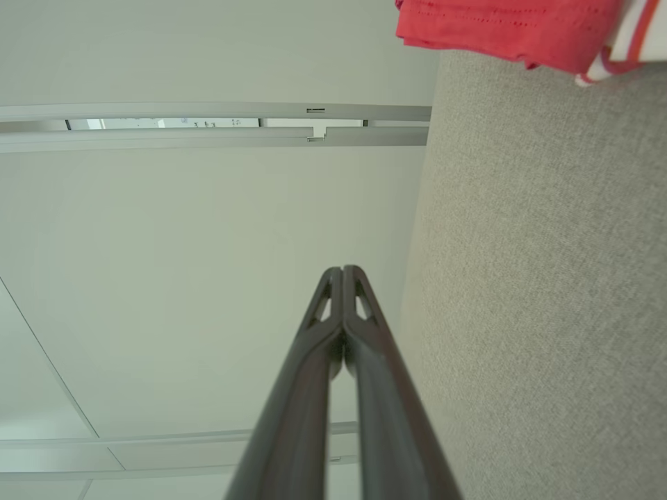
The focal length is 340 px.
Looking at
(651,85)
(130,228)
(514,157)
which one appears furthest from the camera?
(130,228)

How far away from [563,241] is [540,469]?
13.4 cm

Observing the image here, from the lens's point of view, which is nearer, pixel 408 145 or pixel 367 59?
pixel 367 59

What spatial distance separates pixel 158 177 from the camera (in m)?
0.704

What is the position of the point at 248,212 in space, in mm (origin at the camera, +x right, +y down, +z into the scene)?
(-187, -84, 762)

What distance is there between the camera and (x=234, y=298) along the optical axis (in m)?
0.879

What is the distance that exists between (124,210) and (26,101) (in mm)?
255

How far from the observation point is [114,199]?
0.719 meters

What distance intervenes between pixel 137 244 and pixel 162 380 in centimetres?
47.1

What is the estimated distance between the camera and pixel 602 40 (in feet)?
0.350

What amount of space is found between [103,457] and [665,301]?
1.574 meters

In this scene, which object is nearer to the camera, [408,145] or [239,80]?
[239,80]

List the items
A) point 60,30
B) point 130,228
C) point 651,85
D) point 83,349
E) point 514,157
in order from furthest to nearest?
point 83,349 → point 130,228 → point 60,30 → point 514,157 → point 651,85

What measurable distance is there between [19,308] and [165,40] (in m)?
0.759

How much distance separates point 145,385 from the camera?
1016 millimetres

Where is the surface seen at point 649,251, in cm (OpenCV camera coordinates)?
(12.3, 0.0, 13.1)

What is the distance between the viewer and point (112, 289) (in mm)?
829

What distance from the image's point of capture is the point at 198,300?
87.3 centimetres

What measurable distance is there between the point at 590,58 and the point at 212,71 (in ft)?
2.121

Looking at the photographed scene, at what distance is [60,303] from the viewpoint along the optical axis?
839 millimetres

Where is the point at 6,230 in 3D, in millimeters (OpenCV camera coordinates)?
(-721, -42, 732)

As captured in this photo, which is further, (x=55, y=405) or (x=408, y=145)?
(x=55, y=405)

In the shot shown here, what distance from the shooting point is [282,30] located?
23.20 inches
